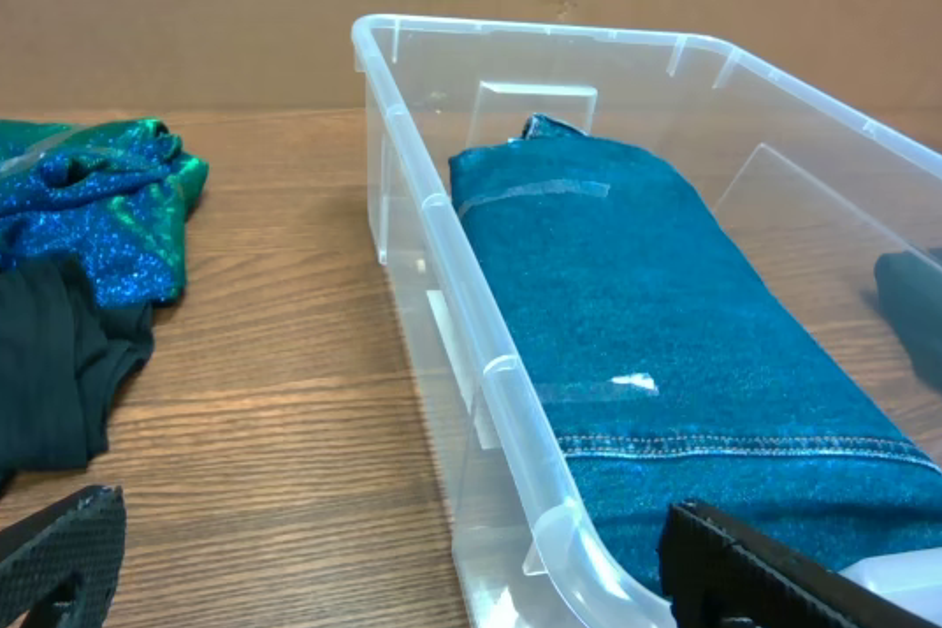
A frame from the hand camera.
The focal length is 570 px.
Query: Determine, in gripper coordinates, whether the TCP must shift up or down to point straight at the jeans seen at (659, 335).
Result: down
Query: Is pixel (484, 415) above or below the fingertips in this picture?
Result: above
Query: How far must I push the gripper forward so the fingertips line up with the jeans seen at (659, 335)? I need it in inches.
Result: roughly 6.8 inches
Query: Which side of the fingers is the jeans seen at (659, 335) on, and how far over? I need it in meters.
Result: right: 0.127 meters
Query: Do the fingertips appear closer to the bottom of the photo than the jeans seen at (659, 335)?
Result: yes
